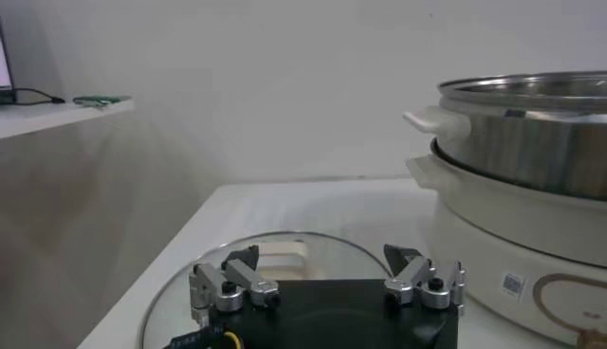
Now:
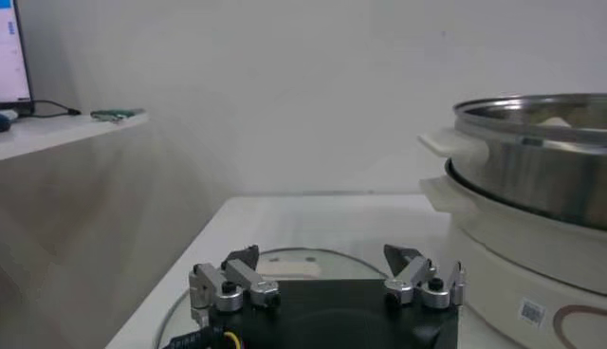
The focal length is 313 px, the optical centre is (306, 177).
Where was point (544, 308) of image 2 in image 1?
[524, 278]
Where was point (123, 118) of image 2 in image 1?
[108, 103]
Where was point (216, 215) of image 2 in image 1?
[206, 202]
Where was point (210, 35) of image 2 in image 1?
[195, 20]
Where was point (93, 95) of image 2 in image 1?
[77, 83]
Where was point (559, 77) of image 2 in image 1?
[545, 59]
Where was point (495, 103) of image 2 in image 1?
[480, 83]
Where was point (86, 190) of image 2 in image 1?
[74, 180]
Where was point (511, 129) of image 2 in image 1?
[494, 101]
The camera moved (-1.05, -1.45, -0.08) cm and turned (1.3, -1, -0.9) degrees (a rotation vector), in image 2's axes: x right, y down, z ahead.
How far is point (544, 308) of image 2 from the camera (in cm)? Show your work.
Same point in image 1: (524, 278)
Lens distortion: small
Without the rotation = (524, 278) rotated by (-1.3, 1, 0.9) degrees = (532, 291)
Shift in y = 291 - 308 = -17 px
Pixels from centre = 291 - 177 = 114 px
Depth = (focal length * move down - pixels from centre * move ahead) / shift = (313 * (-1.45) - 114 * (-0.08)) / (-17) = (-453.85 - (-9.12)) / (-17) = -444.73 / (-17) = 26.2 cm
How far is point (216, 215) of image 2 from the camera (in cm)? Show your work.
Same point in image 1: (206, 202)
Lens distortion: small
Without the rotation = (206, 202) rotated by (-1.3, 1, 0.9) degrees = (211, 207)
Shift in y = 207 - 215 = -8 px, too small to triangulate
Depth by eye ~ 63.2 cm
